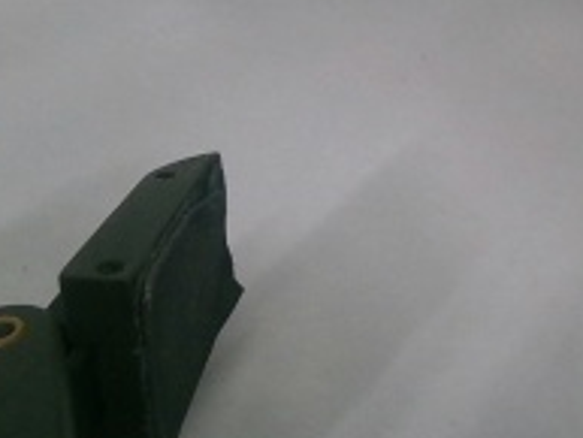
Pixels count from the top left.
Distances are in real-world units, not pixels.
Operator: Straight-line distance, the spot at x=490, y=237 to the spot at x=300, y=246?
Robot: approximately 1.8 inches
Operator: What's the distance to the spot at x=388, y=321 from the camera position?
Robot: approximately 5.0 inches
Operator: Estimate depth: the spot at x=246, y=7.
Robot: approximately 6.1 inches
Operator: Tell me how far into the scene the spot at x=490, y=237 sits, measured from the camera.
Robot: approximately 5.6 inches
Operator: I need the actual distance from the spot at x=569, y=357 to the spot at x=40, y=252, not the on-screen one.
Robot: approximately 4.1 inches
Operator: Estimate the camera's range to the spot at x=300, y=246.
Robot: approximately 5.1 inches
